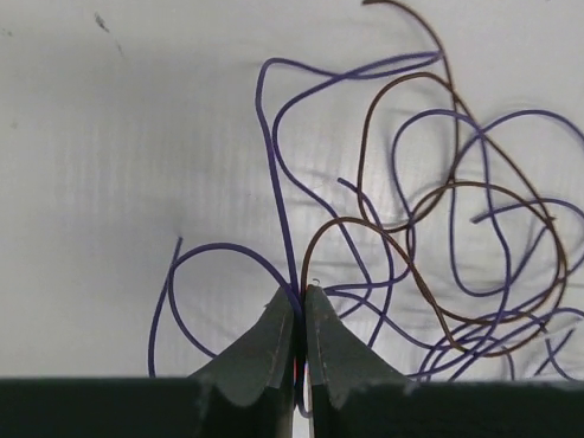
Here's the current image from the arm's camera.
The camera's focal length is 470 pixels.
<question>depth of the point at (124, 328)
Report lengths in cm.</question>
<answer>19.1</answer>
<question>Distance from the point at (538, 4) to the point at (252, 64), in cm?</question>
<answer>12.4</answer>
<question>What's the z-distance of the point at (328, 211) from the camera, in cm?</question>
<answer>19.5</answer>
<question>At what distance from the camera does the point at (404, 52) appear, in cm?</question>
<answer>19.2</answer>
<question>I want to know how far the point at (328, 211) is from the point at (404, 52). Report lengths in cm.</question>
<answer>7.2</answer>
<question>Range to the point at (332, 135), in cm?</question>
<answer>19.2</answer>
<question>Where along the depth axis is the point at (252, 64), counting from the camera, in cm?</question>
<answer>18.6</answer>
